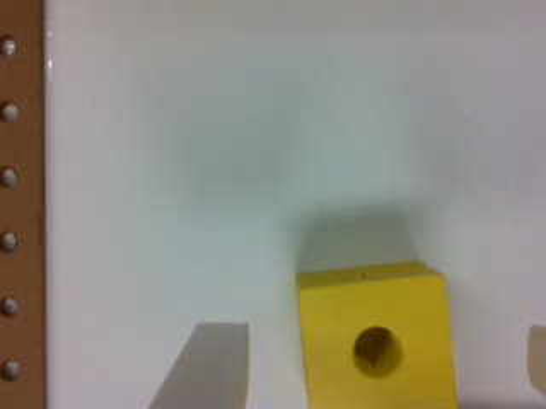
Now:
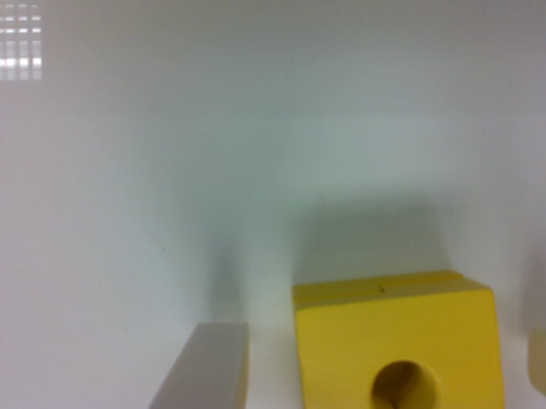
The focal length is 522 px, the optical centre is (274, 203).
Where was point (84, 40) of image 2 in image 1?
[135, 85]
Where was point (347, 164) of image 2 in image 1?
[337, 179]
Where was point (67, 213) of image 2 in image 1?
[123, 218]
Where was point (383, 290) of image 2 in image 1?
[363, 276]
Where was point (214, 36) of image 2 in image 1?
[235, 82]
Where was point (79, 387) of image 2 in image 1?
[132, 352]
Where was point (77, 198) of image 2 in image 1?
[130, 206]
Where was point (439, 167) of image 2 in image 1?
[408, 182]
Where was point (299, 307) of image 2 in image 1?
[300, 288]
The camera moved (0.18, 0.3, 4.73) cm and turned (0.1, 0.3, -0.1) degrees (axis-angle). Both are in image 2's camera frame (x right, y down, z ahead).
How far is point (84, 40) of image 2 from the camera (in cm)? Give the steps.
Same point in image 1: (135, 85)
Lens distortion: small
With the camera's turn undone = (135, 85) rotated by (-0.1, -0.3, 0.1) degrees = (132, 86)
Disparity in x = 132 - 84 = 48 px
Pixels from centre = 132 - 274 = -142 px
Depth = (focal length * move right - pixels from centre * move ahead) / disparity = (522 * 0.18 - (-142) * 4.73) / 48 = (93.96 - (-671.66)) / 48 = 765.62 / 48 = 16.0 cm
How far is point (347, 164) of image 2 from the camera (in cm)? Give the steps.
Same point in image 1: (337, 179)
Lens distortion: small
With the camera's turn undone = (337, 179) rotated by (-0.1, -0.3, 0.1) degrees = (334, 180)
Disparity in y = 180 - 164 = 16 px
Pixels from centre = 180 - 203 = -23 px
Depth = (focal length * move down - pixels from centre * move ahead) / disparity = (522 * 0.3 - (-23) * 4.73) / 16 = (156.6 - (-108.79)) / 16 = 265.39 / 16 = 16.6 cm
